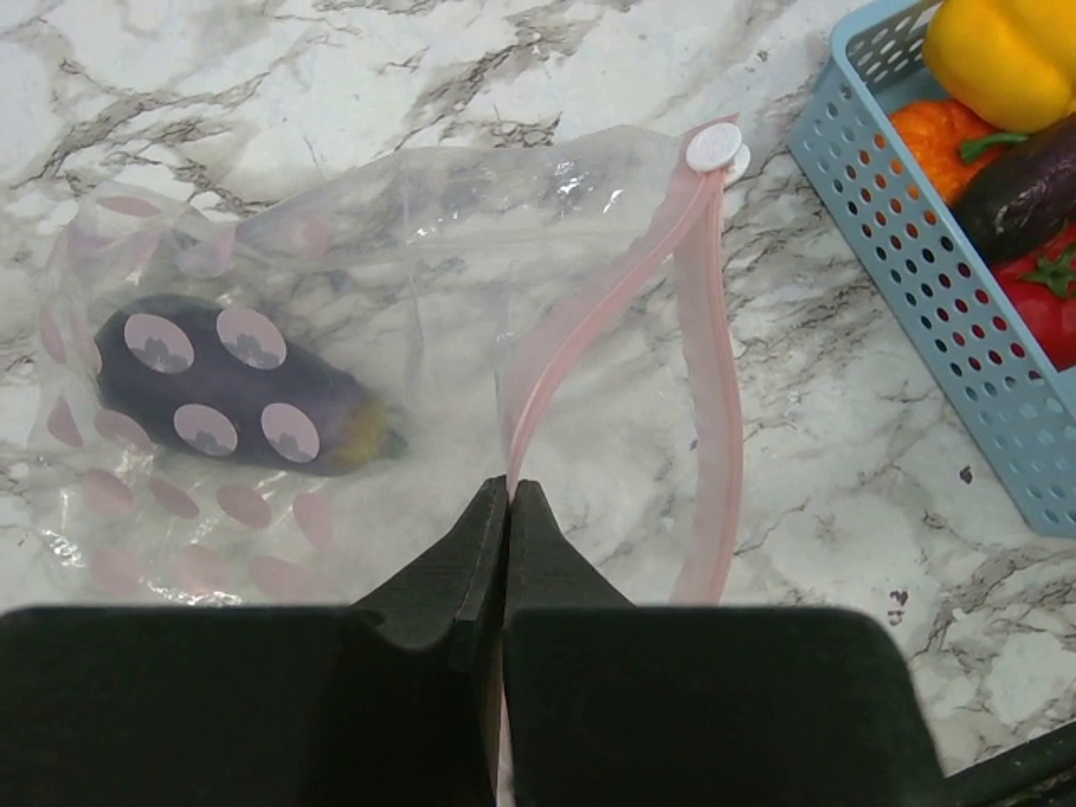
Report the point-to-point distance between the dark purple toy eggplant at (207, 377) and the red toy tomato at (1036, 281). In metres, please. Around 0.421 meters, point to point.
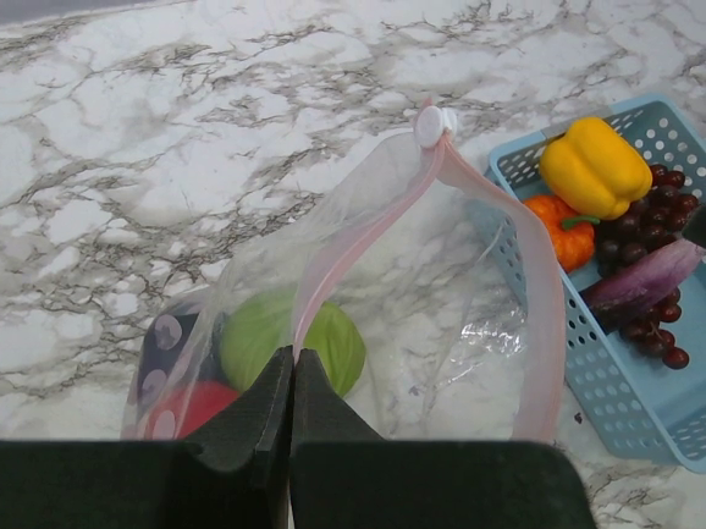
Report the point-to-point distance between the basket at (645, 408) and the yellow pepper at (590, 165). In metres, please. Around 0.202 meters, point to point.
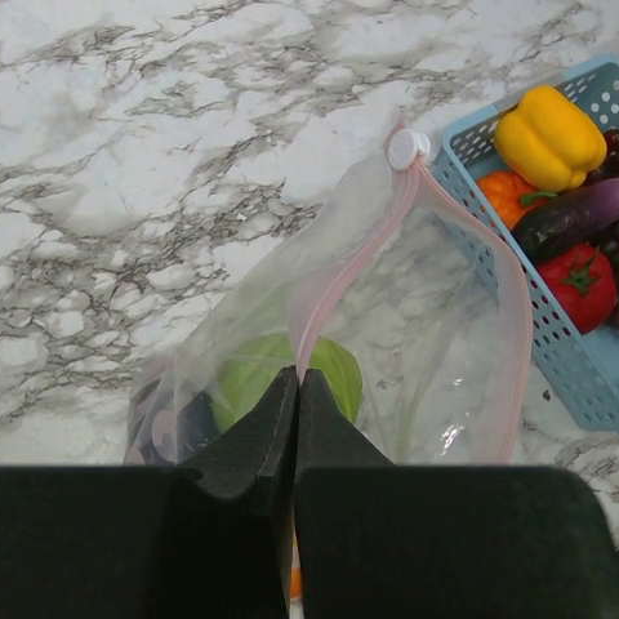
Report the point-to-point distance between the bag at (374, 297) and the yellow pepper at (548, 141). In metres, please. Around 0.193 meters, point to point.
